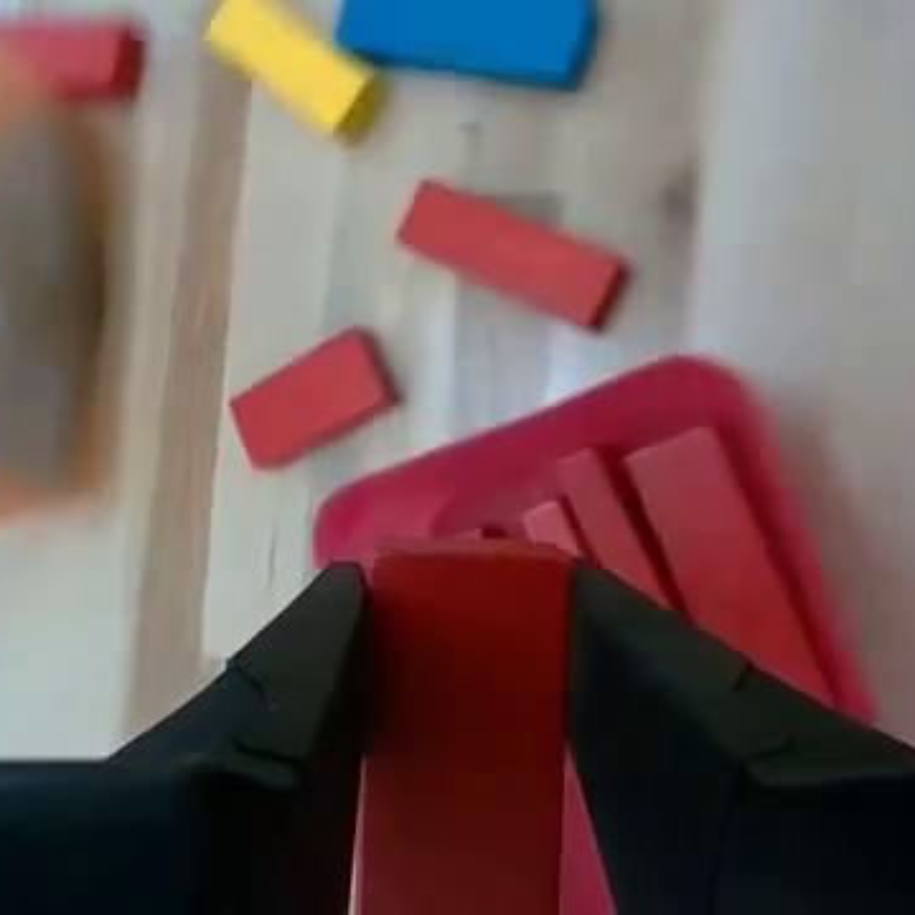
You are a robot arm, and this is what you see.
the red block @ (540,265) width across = 2.3 centimeters
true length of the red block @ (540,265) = 7.5 centimeters
